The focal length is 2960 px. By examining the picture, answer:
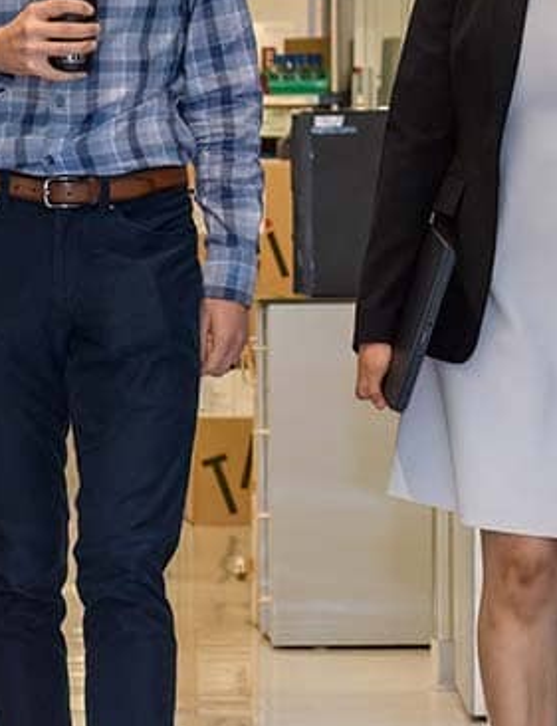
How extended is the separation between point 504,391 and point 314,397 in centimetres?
321

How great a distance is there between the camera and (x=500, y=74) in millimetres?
3613

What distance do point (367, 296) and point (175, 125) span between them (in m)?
0.32

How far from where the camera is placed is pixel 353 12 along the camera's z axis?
1377 cm

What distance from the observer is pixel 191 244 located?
3.73 metres

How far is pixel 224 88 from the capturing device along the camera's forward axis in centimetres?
376

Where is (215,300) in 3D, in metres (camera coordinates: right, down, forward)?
(-0.08, -0.08, 3.74)

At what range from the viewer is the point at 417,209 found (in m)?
3.71

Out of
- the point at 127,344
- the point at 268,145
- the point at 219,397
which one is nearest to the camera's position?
the point at 127,344

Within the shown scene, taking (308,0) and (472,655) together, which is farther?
(308,0)

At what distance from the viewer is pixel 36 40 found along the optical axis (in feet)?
11.3

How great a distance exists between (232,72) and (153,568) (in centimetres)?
64

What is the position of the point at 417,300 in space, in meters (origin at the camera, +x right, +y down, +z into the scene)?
(0.17, -0.08, 3.64)

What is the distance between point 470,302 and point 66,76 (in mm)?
585

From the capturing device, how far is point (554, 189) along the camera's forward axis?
3618mm

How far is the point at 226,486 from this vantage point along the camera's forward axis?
913 cm

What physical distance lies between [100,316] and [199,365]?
165mm

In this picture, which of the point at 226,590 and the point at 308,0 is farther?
the point at 308,0

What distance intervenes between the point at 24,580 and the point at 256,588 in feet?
10.9

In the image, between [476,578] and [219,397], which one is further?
[219,397]

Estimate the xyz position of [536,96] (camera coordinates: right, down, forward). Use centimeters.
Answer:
(32, -33, 362)

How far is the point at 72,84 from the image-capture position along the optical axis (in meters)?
3.66

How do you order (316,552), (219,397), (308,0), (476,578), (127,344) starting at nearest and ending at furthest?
(127,344) → (476,578) → (316,552) → (219,397) → (308,0)
